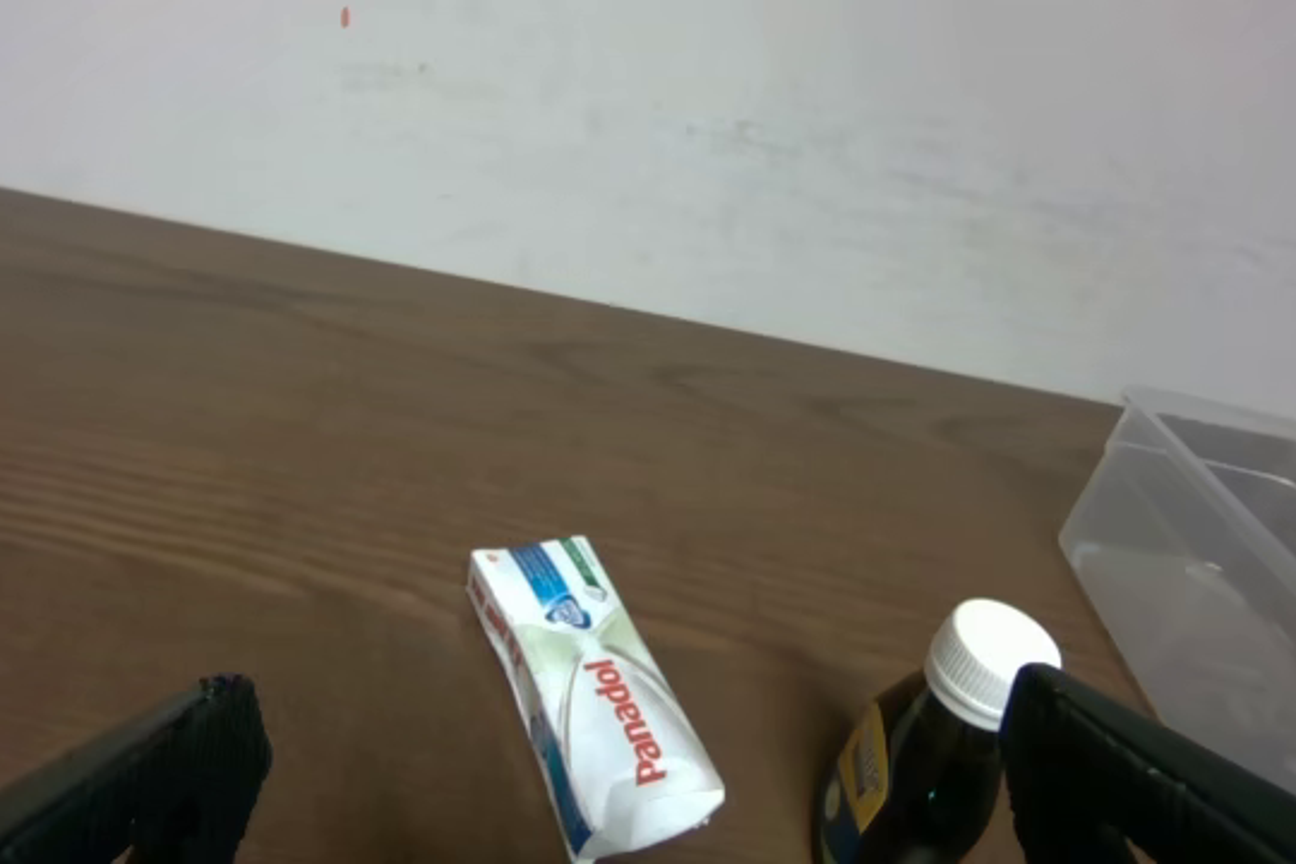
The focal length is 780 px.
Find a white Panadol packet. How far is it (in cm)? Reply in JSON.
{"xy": [594, 699], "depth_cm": 26.3}
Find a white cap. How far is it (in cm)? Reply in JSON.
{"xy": [990, 658], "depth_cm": 20.3}
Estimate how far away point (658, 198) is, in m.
0.573
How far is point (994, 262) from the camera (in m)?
0.587
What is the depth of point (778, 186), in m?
0.564
